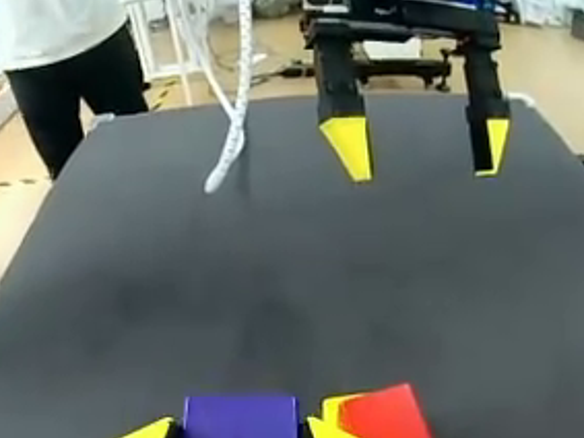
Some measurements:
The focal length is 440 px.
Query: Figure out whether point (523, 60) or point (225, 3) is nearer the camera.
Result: point (523, 60)
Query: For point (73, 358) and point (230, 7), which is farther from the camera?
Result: point (230, 7)
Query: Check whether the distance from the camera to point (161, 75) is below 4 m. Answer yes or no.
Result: Yes
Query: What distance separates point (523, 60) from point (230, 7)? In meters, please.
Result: 2.51
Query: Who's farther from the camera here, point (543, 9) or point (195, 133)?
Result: point (543, 9)
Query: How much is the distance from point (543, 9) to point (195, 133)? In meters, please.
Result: 4.63
